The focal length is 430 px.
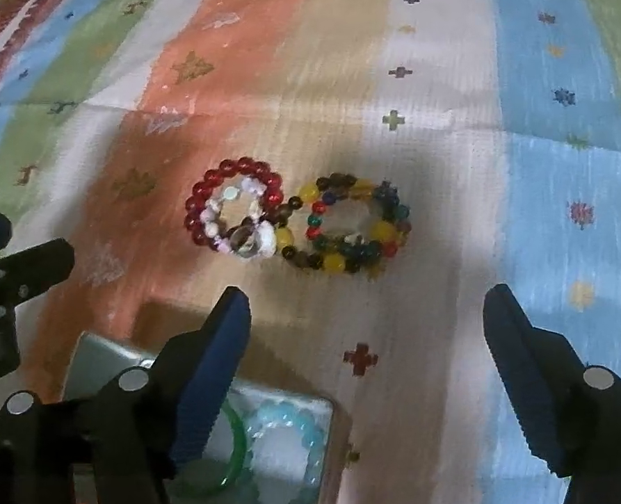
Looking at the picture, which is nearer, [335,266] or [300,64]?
[335,266]

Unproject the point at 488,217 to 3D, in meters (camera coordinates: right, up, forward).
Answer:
(0.116, 0.021, 0.263)

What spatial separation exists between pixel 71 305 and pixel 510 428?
294mm

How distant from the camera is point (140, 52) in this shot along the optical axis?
1.261 feet

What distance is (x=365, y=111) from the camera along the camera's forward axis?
312 mm

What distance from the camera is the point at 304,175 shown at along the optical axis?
0.991 ft

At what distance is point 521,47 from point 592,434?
0.369 meters

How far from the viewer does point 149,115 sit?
0.343 m

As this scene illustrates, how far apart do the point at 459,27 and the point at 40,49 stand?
20.19 inches

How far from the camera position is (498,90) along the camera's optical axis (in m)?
0.304

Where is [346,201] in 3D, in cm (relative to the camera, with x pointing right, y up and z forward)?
(2.4, 3.4, 28.8)

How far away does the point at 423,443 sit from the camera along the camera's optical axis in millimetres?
216

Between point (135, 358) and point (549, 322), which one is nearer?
point (135, 358)

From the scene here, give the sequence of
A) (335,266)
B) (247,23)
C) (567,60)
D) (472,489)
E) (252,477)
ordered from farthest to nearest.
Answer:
1. (247,23)
2. (567,60)
3. (335,266)
4. (252,477)
5. (472,489)

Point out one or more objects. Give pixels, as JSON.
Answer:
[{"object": "green bangle", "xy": [234, 461]}, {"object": "light blue bead bracelet", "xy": [284, 459]}]

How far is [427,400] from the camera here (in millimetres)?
227

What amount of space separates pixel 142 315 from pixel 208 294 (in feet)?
0.163

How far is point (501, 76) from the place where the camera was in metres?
0.310
